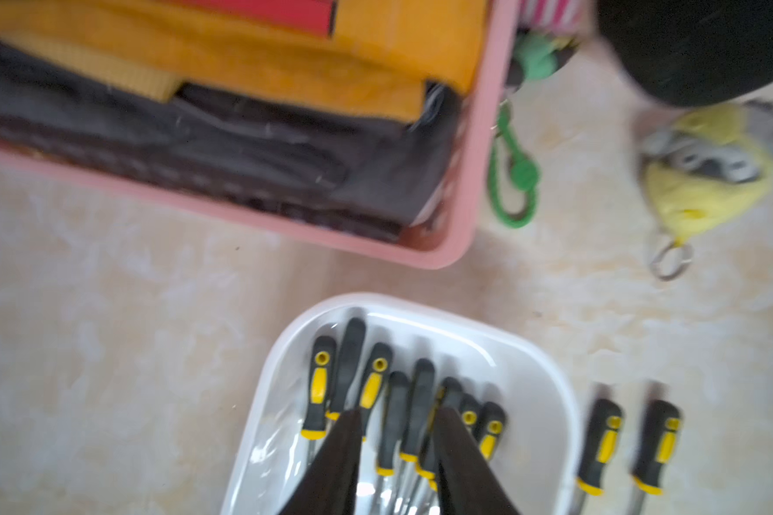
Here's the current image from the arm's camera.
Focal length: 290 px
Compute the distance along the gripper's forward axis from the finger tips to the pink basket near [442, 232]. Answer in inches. Looks like 2.5 in.
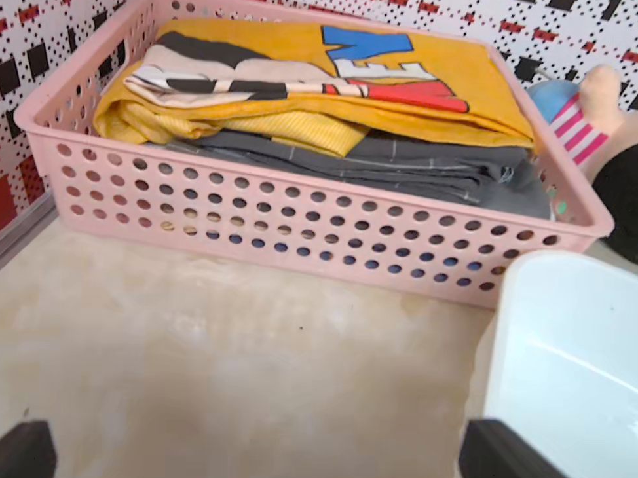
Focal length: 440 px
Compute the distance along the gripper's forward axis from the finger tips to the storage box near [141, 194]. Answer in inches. Looks like 7.1 in.
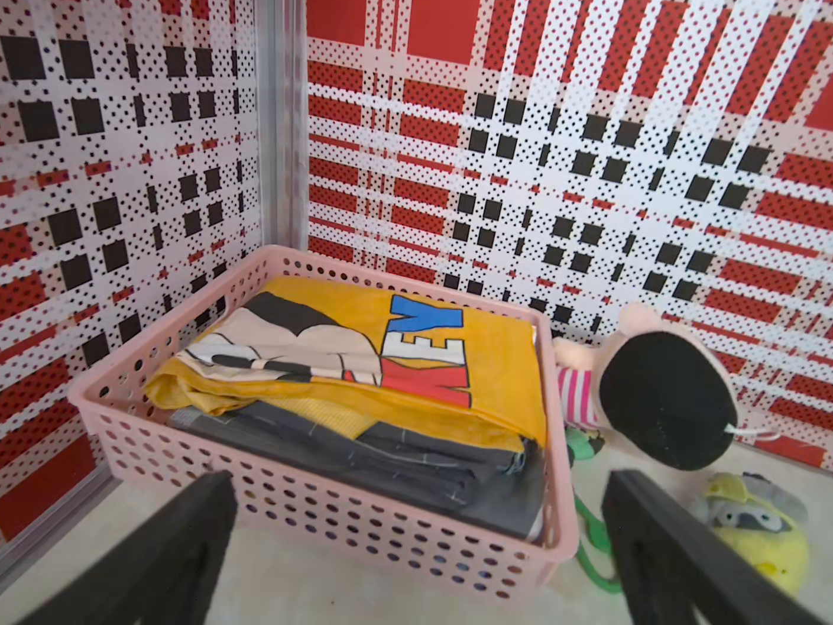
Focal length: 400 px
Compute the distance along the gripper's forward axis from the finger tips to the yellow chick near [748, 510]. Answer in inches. Looks like 5.2 in.
